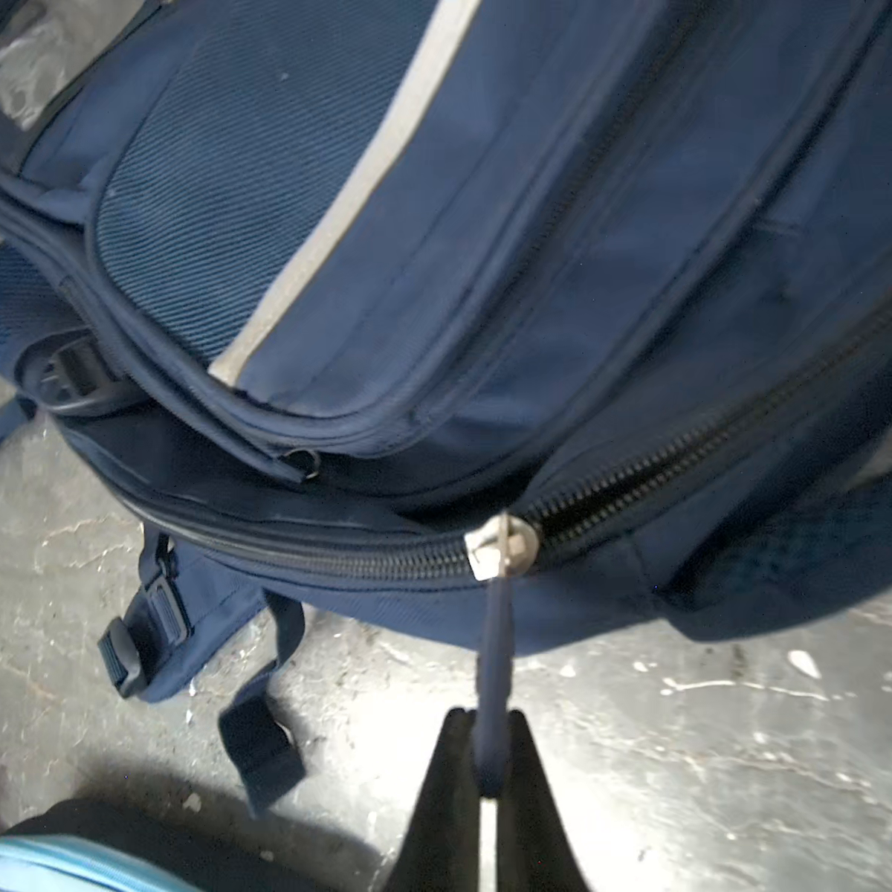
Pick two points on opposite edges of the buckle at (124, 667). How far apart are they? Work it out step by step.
Real size ≈ 3.6 cm
Opposite edges: (108, 624), (134, 694)
Apparent size = √((134 − 108)² + (694 − 624)²) = 75 px
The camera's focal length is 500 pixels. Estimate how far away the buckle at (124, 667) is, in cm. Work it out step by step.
Distance = focal length × real size / apparent size = 500 × 3.6 / 75 = 24.0 cm
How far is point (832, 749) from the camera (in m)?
0.154
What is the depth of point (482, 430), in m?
0.124
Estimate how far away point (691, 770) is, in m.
0.168
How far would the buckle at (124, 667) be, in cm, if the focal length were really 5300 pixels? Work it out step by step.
Distance = focal length × real size / apparent size = 5300 × 3.6 / 75 = 254.4 cm
